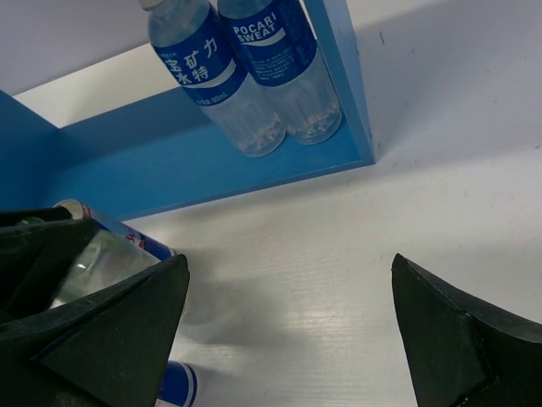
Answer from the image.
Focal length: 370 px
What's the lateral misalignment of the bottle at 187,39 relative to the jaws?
About 3.4 in to the left, I think.

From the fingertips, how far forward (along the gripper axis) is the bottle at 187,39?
8.2 in from the fingertips.

